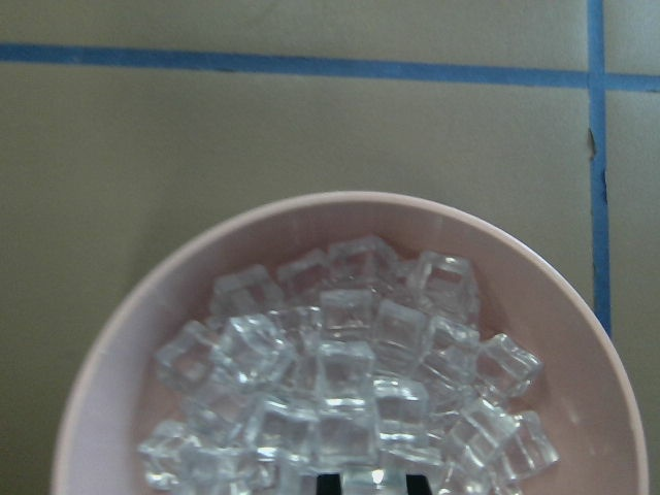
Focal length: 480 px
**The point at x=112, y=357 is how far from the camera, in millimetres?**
162 millimetres

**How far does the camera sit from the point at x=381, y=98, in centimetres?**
26.7 centimetres

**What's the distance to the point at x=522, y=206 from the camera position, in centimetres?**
27.2 centimetres

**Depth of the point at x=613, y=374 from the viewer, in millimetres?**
173 millimetres

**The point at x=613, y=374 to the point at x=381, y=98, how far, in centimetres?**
17.6 centimetres

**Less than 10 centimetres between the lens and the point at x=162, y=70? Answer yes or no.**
no

